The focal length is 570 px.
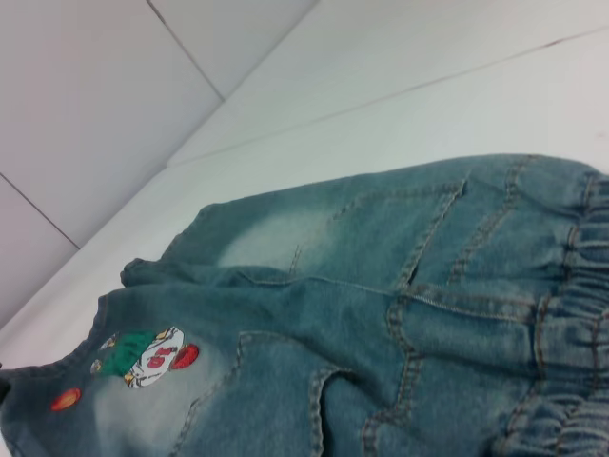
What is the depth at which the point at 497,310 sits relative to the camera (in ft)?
0.89

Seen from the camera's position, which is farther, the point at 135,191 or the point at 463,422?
the point at 135,191

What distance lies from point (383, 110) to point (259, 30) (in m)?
0.63

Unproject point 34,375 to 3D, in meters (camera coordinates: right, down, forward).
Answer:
(-0.269, 0.142, 0.569)

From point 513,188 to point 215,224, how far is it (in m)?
0.36

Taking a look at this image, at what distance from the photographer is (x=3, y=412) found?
0.54 meters

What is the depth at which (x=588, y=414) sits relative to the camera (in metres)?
0.23

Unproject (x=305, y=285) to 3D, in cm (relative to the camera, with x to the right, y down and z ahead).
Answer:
(-0.3, 3.6, 38.0)

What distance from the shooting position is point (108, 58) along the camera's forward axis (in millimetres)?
946

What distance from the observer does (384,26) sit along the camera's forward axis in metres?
0.83

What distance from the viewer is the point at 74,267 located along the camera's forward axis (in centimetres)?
86.1

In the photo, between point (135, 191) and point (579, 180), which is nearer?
point (579, 180)

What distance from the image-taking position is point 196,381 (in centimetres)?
41.9

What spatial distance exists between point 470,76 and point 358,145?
0.399 ft

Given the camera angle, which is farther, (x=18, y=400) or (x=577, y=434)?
(x=18, y=400)

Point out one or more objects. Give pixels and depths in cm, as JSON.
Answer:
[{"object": "shorts", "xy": [381, 315], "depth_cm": 31.3}]

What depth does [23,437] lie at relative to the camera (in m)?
0.51

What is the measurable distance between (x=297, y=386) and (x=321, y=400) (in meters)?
0.03
